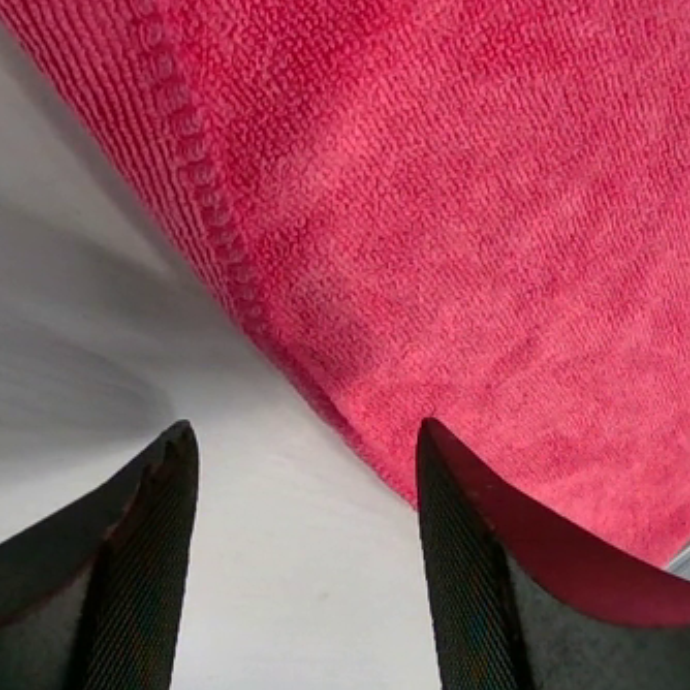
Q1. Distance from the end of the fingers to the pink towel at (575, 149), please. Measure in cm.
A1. Approx. 7.2 cm

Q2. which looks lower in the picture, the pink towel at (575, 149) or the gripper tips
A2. The gripper tips

